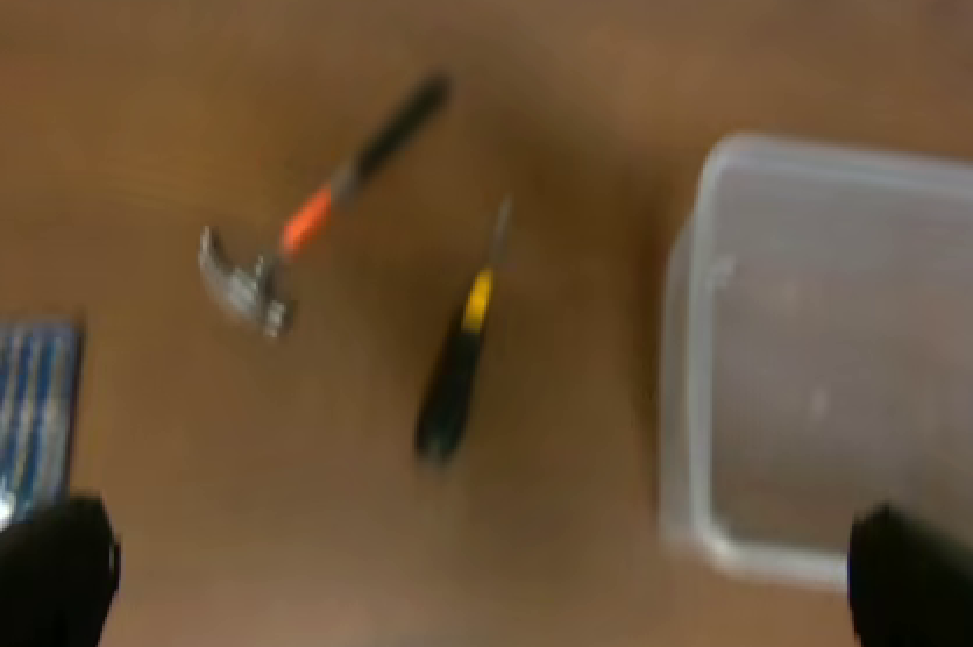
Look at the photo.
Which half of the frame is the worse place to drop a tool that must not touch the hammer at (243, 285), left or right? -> left
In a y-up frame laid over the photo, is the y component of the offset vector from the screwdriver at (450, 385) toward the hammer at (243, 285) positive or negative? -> positive
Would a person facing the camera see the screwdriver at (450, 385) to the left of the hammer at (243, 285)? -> yes
